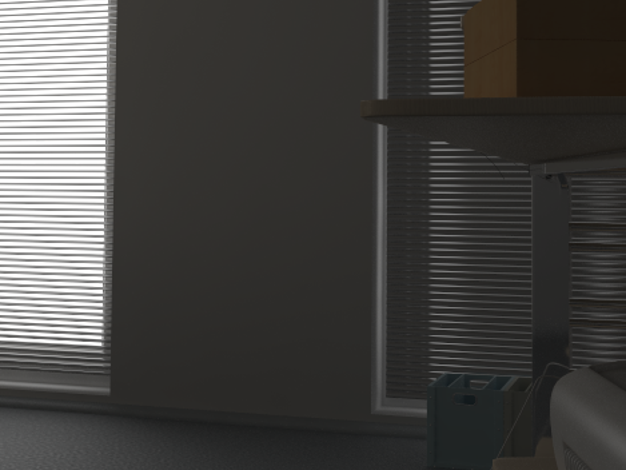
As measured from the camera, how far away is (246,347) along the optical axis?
11.3 feet

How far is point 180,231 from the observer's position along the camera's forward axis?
349 cm

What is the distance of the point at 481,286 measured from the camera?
131 inches

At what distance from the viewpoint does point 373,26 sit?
3315 millimetres

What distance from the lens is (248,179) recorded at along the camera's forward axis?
3.43 metres

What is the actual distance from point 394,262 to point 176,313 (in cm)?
66

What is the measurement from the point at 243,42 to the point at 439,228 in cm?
78

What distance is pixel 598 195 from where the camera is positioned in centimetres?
322

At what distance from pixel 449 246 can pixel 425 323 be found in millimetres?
228

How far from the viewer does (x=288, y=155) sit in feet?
11.1

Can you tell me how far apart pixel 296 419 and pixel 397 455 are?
42 centimetres

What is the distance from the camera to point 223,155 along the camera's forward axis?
3.45 m

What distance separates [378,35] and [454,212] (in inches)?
21.7

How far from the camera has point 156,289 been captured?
3521mm

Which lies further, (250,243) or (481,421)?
(250,243)

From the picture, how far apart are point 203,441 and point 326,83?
104cm

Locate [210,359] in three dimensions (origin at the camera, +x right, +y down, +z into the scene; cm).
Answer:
(-30, 36, 348)

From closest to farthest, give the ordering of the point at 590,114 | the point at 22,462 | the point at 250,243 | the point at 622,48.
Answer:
1. the point at 590,114
2. the point at 622,48
3. the point at 22,462
4. the point at 250,243

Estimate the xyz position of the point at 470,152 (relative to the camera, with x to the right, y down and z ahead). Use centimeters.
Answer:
(44, -23, 332)

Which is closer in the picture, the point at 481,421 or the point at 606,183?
the point at 481,421

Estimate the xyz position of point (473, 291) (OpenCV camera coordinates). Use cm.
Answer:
(44, 15, 332)

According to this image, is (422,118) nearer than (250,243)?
Yes

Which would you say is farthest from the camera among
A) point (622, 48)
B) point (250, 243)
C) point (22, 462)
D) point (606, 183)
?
point (250, 243)
